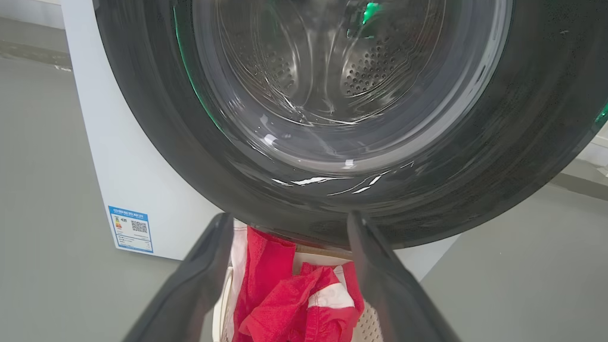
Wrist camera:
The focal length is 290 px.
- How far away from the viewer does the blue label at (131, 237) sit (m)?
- about 0.479 metres
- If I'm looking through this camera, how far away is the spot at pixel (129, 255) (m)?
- about 0.509 metres
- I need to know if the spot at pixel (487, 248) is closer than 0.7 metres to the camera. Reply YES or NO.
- NO
